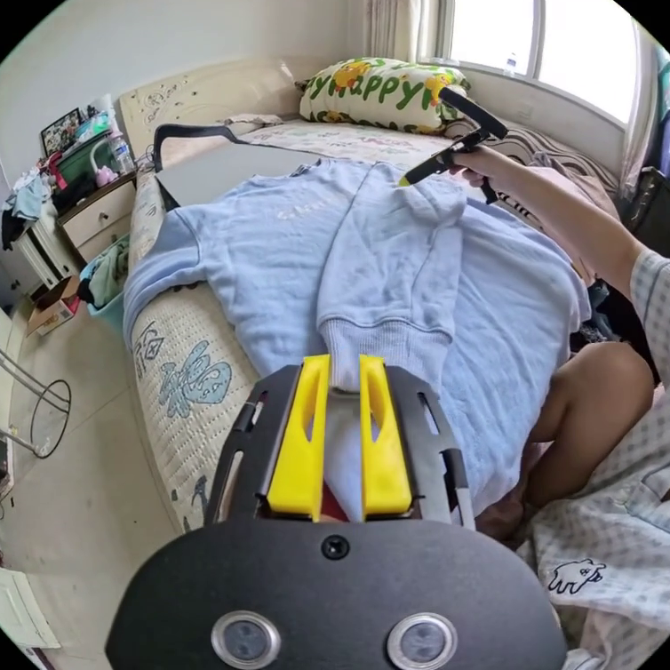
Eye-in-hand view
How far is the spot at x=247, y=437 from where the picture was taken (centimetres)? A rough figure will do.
Approximately 8 cm.
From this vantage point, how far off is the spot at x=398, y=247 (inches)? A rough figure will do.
Approximately 13 in.
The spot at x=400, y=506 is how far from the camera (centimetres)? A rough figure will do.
Approximately 6 cm.
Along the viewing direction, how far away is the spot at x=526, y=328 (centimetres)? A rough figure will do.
Approximately 25 cm.
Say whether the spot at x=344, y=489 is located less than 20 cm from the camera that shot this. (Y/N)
Y.
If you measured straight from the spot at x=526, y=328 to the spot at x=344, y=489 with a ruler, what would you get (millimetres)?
Approximately 274 mm.
